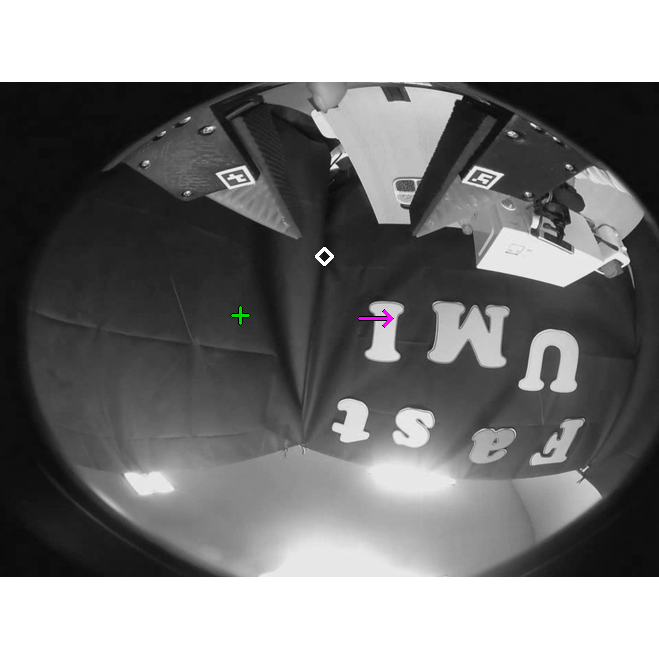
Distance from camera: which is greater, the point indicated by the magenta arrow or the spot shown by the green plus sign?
point indicated by the magenta arrow
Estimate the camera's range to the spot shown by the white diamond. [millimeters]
986
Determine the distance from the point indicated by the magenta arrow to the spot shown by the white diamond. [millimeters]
457
